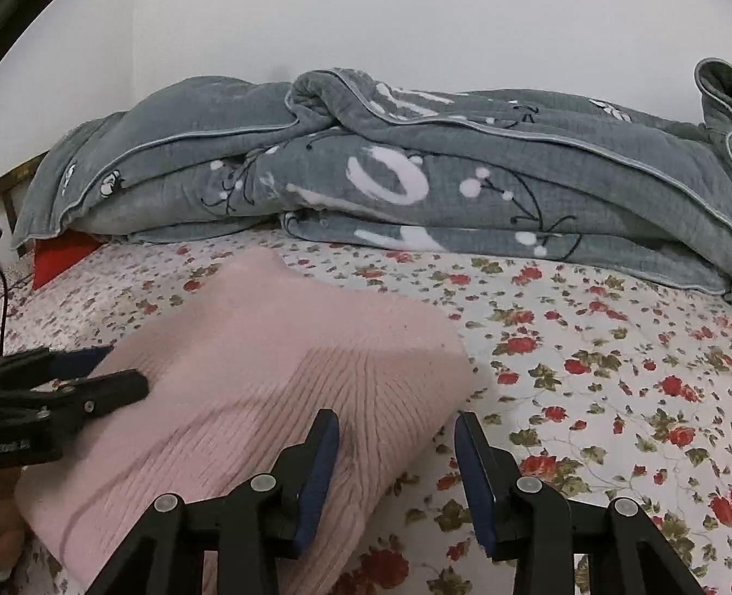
the spot at pixel column 236, row 127 vs the spot at pixel column 314, row 352 closest: the spot at pixel column 314, row 352
3D distance between the spot at pixel column 387, row 55 and the spot at pixel column 175, row 237: 0.543 meters
range to the spot at pixel column 175, row 237: 0.524 meters
the spot at pixel column 429, row 422 camera distance: 0.136 meters
lens-to-spot at pixel column 387, row 55 distance: 0.569 meters
the spot at pixel column 385, row 312 z distance from camera: 0.203 meters
lens-to-spot at pixel column 453, row 335 distance: 0.184 meters
